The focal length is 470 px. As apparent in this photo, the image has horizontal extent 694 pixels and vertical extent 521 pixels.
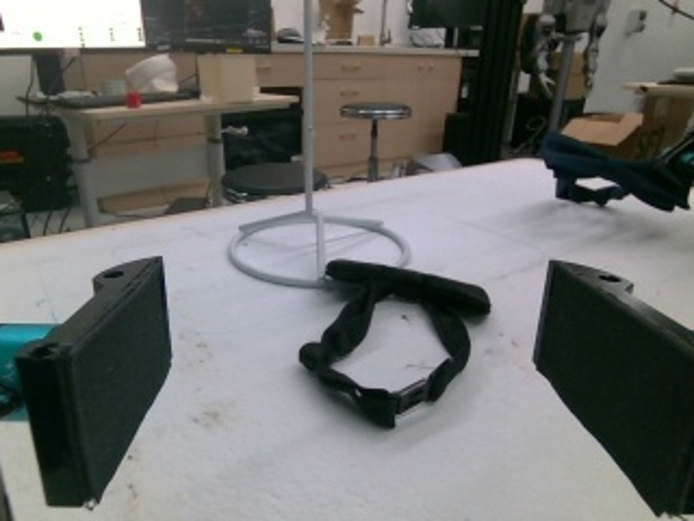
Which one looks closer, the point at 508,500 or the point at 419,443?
the point at 508,500

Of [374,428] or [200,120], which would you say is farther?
[200,120]

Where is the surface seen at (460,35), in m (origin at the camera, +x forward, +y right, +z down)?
(3.487, 0.818, -1.631)

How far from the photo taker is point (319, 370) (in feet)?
0.69

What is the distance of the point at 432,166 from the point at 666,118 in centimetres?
99.9

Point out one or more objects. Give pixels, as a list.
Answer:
- navy bow tie (612, 172)
- black bow tie (404, 287)

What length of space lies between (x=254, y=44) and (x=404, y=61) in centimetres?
150.8

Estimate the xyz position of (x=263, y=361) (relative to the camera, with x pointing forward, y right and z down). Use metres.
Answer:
(0.229, -0.041, 0.049)

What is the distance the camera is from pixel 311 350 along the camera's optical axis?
0.716ft

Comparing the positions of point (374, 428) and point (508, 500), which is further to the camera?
point (374, 428)

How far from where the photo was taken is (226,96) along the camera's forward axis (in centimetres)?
151.8

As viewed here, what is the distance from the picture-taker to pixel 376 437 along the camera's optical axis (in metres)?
0.19

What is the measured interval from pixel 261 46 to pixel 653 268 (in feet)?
6.23

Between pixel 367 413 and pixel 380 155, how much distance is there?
126.25 inches

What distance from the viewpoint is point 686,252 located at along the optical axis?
15.32 inches

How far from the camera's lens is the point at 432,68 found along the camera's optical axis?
3.30m

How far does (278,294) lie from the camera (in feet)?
0.97

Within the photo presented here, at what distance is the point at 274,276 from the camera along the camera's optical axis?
30.9 centimetres
